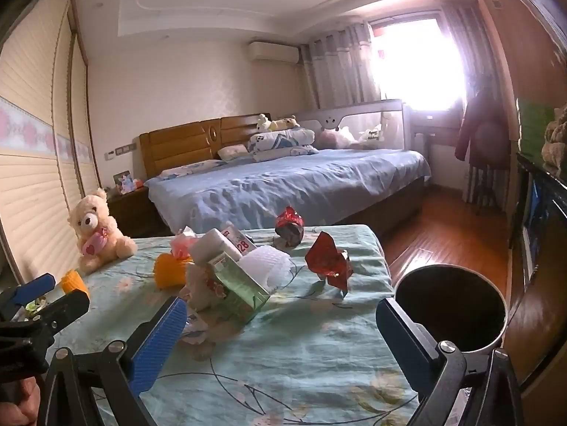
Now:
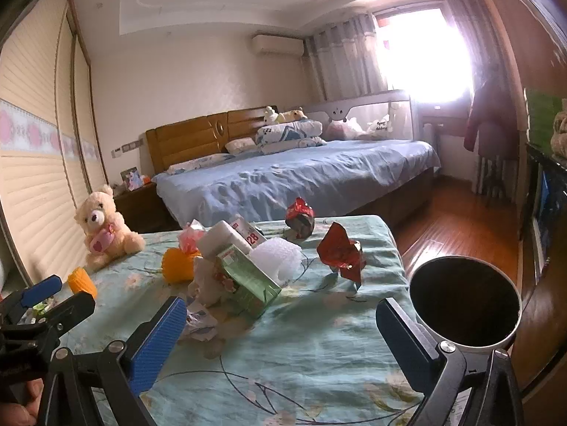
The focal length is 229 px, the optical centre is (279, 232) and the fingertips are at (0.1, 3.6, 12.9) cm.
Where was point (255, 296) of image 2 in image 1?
[245, 302]
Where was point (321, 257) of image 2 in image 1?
[309, 265]
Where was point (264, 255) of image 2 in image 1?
[254, 262]
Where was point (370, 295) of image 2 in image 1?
[356, 302]
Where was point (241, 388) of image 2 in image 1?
[231, 390]
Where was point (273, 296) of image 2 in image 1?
[262, 302]
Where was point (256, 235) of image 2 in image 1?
[246, 243]
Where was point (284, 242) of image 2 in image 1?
[273, 249]
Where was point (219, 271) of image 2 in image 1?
[210, 277]
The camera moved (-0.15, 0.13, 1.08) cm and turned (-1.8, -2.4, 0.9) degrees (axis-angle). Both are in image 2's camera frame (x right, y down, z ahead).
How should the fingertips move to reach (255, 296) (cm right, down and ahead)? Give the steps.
Match in image 1: (245, 302)
Lens distortion: small
Without the rotation = (245, 302) rotated by (1.8, 2.4, -0.9) degrees = (256, 294)
Disparity in y = 294 − 296 = -2 px, too small to triangulate
Depth ≈ 26.0 cm
Right of the camera ≈ -2.8 cm
Down from the camera ≈ 7.4 cm
Offset = (right, down, depth) − fingertips = (-2.8, 7.4, 26.0) − (0.1, 3.6, 12.9) = (-2.9, 3.8, 13.1) cm
Would closing now pinch that exact spot? no
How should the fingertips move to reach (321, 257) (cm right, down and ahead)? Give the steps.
Match in image 1: (309, 265)
Lens distortion: small
Without the rotation = (309, 265) rotated by (1.8, 2.4, -0.9) degrees = (319, 257)
Disparity in x = 319 − 321 = -2 px, too small to triangulate
Depth ≈ 31.8 cm
Right of the camera = (x − centre x) × depth / focal length = (321 − 279) × 31.8 / 229 = 5.8 cm
Down from the camera = (y − centre y) × depth / focal length = (257 − 232) × 31.8 / 229 = 3.5 cm
Offset = (right, down, depth) − fingertips = (5.8, 3.5, 31.8) − (0.1, 3.6, 12.9) = (5.7, -0.1, 18.9) cm
Would closing now pinch that exact spot? no
